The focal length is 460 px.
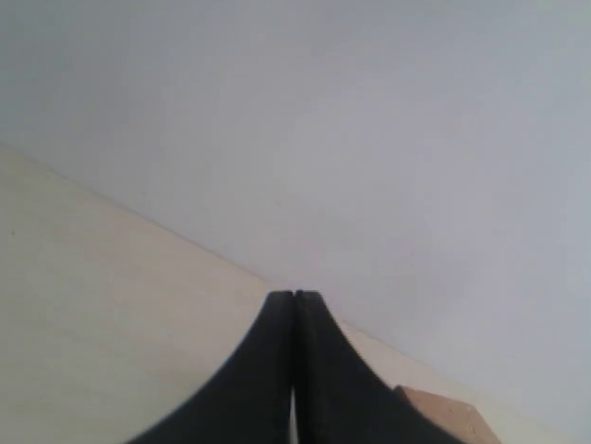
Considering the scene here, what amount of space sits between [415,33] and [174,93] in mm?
310

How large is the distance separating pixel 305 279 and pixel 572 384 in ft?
1.790

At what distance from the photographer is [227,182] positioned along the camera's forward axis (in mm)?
644

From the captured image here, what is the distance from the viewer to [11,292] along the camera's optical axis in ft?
1.350

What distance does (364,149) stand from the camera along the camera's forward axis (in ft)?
2.097

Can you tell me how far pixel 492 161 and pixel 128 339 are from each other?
521 millimetres

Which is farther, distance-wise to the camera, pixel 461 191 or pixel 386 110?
pixel 461 191

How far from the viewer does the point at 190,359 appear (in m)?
0.477

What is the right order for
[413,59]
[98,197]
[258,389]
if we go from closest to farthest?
1. [258,389]
2. [413,59]
3. [98,197]

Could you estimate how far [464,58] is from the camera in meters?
0.583

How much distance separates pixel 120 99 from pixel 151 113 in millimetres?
40

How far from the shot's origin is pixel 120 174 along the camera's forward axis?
62.6cm

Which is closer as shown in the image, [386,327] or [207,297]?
[207,297]

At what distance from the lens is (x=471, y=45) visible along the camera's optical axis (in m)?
0.577

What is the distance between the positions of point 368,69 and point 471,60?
13.0 cm

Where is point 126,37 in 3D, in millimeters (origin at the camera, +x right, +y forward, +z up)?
(-202, 551, 221)

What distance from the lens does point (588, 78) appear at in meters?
0.605

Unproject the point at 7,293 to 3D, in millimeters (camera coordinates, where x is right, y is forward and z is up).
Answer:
(-249, 407, -61)

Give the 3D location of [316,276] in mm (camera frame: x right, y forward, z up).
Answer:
(33, 725, -84)

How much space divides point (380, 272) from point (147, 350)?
0.394 m

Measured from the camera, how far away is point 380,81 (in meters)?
0.594

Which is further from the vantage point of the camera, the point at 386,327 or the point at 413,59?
the point at 386,327

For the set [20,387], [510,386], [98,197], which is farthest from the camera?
[510,386]
